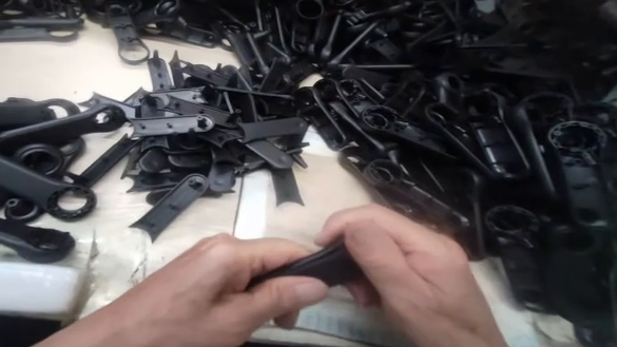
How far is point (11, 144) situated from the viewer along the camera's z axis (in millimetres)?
187

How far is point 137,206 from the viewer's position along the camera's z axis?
23.2 cm

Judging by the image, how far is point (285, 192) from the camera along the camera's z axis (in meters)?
0.28

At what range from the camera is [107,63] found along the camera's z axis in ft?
1.00

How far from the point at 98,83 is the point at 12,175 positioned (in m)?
0.16

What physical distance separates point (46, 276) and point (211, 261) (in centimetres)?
10.2

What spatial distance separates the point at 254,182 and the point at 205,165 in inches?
1.95

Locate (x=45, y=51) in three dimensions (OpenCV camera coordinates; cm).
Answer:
(-27.3, -16.9, 28.1)

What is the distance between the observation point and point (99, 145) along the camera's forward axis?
248 mm

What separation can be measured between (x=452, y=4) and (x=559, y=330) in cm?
46.0

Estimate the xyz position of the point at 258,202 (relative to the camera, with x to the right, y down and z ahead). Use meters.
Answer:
(-0.042, 0.031, 0.273)

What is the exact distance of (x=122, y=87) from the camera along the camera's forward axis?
287 millimetres

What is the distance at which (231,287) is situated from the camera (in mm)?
167

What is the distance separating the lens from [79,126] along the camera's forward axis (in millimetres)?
220

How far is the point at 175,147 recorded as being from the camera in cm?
24.6

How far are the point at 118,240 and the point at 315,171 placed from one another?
0.594 feet

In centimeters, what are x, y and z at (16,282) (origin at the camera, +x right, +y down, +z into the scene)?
(-16.2, 8.2, 16.2)
